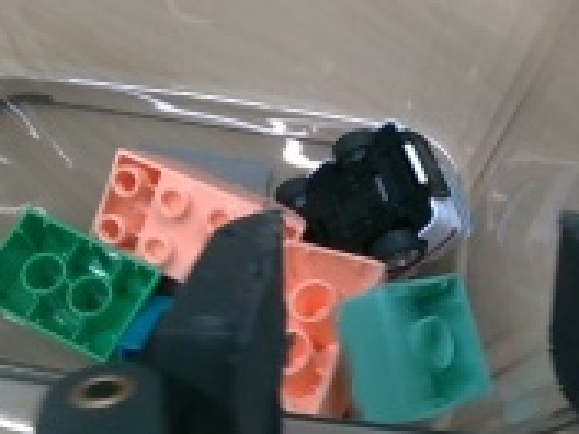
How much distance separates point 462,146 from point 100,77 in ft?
0.471

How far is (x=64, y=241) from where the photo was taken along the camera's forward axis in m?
0.229

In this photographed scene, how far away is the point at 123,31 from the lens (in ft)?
0.979

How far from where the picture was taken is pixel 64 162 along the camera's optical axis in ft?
0.887

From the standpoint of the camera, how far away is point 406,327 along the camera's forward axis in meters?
0.168

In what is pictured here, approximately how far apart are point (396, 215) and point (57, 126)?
142mm

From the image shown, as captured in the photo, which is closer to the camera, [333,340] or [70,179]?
[333,340]

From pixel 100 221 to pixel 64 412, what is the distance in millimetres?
170

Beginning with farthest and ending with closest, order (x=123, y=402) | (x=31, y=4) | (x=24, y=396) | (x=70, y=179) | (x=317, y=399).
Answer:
1. (x=31, y=4)
2. (x=70, y=179)
3. (x=317, y=399)
4. (x=24, y=396)
5. (x=123, y=402)

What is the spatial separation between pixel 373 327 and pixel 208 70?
0.154 meters

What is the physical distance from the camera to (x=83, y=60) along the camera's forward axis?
0.292m

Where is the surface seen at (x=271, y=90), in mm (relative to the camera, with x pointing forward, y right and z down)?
(284, -6, -50)

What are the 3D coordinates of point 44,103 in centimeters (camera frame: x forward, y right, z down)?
(28.2, -9.2, -4.3)

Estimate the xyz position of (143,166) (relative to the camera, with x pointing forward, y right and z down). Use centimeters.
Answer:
(24.1, -4.7, -1.7)

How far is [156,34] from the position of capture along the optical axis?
298 mm

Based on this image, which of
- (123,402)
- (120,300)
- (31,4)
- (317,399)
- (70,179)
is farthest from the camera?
(31,4)

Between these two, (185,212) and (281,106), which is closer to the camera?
(185,212)

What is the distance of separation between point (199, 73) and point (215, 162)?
0.043 m

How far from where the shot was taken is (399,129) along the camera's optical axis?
0.212m

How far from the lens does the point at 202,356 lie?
72 mm

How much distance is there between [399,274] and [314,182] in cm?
4.2

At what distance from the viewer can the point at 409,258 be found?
20.3 cm

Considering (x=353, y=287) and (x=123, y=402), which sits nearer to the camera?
(x=123, y=402)
